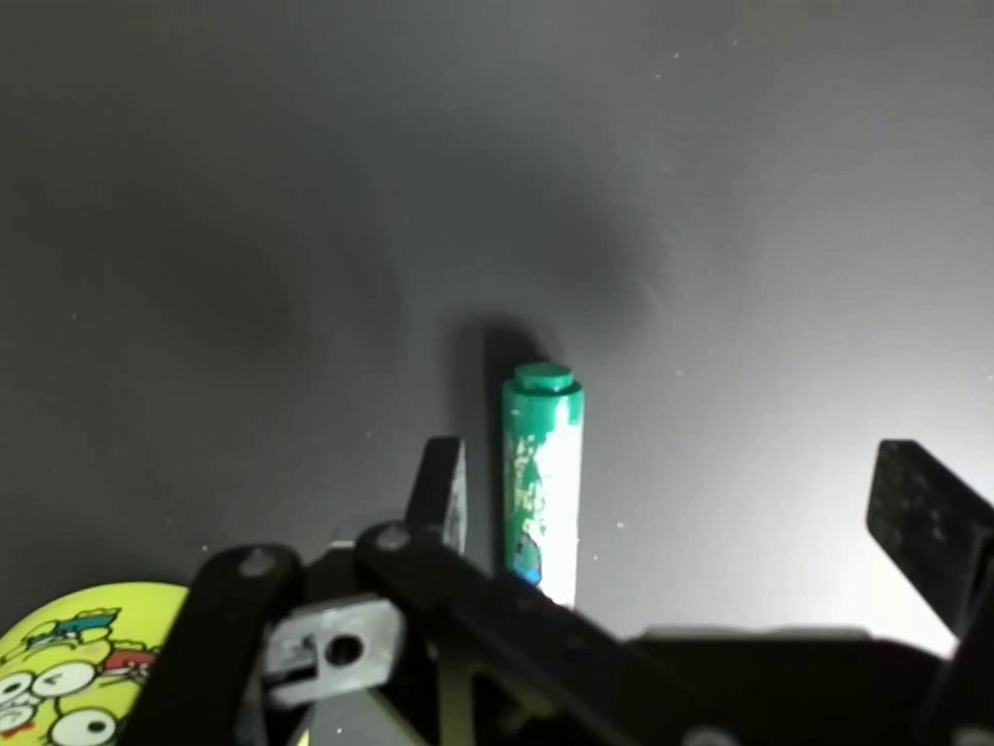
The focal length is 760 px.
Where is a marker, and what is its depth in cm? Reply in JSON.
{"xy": [541, 478], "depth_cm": 17.9}
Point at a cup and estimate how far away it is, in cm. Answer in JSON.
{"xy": [51, 662], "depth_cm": 15.7}
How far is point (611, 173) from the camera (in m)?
0.183
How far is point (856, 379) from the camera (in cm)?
20.6
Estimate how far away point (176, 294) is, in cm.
17.6
